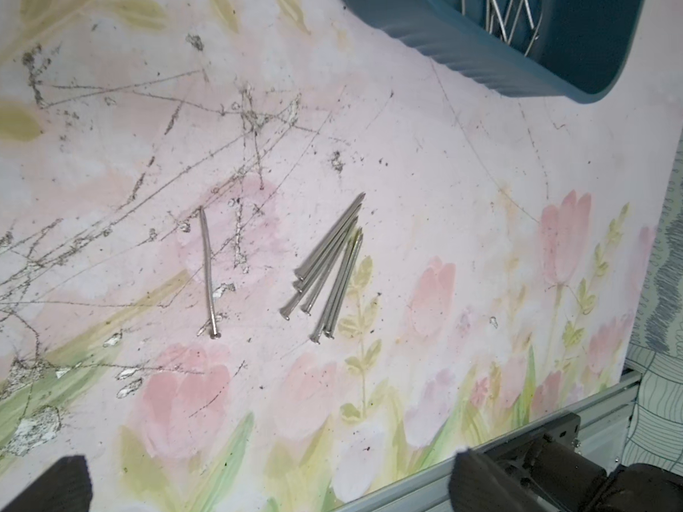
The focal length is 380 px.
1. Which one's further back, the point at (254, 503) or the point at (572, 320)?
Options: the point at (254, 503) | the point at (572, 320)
the point at (572, 320)
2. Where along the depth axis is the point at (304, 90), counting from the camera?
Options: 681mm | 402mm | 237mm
237mm
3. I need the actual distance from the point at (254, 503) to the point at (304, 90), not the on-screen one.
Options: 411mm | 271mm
271mm
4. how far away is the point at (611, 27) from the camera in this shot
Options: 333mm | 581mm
333mm
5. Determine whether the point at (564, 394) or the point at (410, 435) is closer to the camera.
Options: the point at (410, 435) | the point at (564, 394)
the point at (410, 435)
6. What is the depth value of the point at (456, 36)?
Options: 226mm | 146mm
226mm
